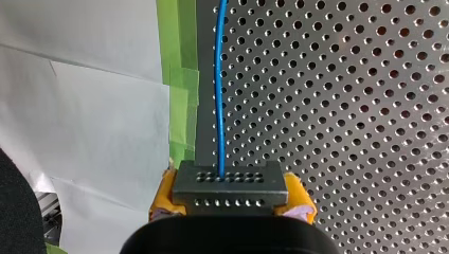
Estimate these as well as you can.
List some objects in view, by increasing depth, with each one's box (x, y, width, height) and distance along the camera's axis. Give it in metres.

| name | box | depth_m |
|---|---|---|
| perforated metal sheet | [196, 0, 253, 253] | 0.343 |
| green tape | [157, 0, 42, 167] | 0.374 |
| white paper sheet | [0, 0, 162, 83] | 0.414 |
| white paper sheet | [0, 47, 169, 207] | 0.512 |

